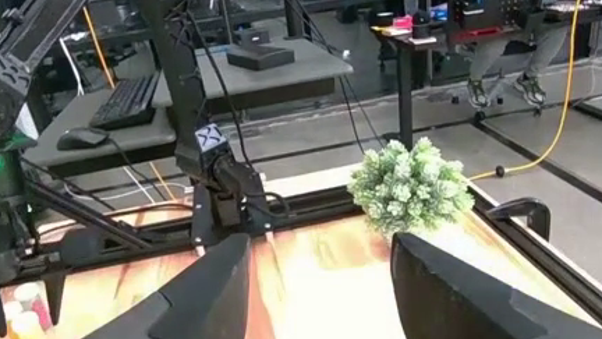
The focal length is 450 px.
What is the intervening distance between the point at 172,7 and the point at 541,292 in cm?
54.8

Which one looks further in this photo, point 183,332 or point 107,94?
point 107,94

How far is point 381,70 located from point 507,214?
3.239 m

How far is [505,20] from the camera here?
2276 millimetres

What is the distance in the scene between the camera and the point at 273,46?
1.192m

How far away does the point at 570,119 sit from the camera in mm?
3085

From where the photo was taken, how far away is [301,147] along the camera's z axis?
3182mm

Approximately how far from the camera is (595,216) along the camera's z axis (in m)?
2.049

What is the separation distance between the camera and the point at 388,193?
1.823ft

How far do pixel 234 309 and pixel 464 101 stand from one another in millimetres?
3760

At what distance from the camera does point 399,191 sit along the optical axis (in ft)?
1.788

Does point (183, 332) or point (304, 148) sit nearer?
point (183, 332)

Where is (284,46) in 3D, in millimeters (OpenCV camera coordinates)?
(-45, -343, 1266)

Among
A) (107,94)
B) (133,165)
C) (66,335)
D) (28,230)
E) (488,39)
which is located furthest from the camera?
(488,39)

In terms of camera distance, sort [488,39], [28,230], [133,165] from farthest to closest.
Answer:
[488,39] > [133,165] > [28,230]

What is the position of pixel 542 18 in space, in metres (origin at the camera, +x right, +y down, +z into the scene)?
(1.200, -0.748, 2.275)

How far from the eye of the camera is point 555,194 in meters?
2.256

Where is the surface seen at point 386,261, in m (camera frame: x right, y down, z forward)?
(0.114, 0.122, 0.604)

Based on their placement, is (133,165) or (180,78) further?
(133,165)

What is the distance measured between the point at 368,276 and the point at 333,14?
126.69 inches

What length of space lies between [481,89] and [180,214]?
304.0 centimetres

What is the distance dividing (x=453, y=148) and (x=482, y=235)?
2374 millimetres

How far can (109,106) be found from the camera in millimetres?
1168
